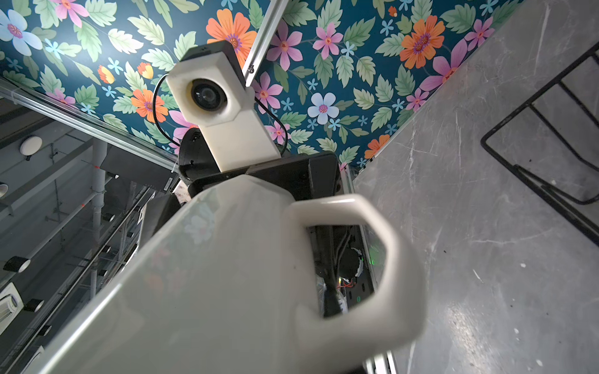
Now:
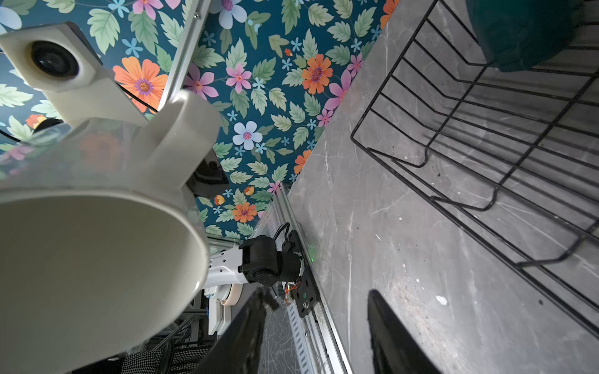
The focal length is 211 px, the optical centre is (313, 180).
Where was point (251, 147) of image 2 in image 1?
[324, 121]
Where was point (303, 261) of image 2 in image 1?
[362, 261]
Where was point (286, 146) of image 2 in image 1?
[362, 127]
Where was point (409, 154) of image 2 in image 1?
[563, 178]
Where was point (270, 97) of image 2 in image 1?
[358, 67]
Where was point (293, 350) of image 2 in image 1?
hidden
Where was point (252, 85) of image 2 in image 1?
[340, 51]
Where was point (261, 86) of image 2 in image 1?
[350, 52]
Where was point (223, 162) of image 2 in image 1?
[294, 133]
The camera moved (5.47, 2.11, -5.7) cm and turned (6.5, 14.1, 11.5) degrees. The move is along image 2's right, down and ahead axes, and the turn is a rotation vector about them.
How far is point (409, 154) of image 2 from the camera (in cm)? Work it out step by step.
In image 1: (563, 178)
Lens distortion: small
Corrected for the turn = (563, 178) rotated by (-6.5, -14.1, -11.5) degrees = (462, 165)
Disparity in x = 462 - 409 = 53 px
Pixels from centre = 462 - 313 = 149 px
Depth = (focal length × move right - pixels from centre × move ahead) / disparity = (211 × 5.47 - 149 × (-5.7)) / 53 = (1154.17 - (-849.3)) / 53 = 2003.47 / 53 = 37.8 cm
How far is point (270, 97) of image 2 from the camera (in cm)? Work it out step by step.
In image 1: (358, 67)
Lens distortion: small, but non-square pixels can throw off triangulation
Depth by eye ≈ 62.1 cm
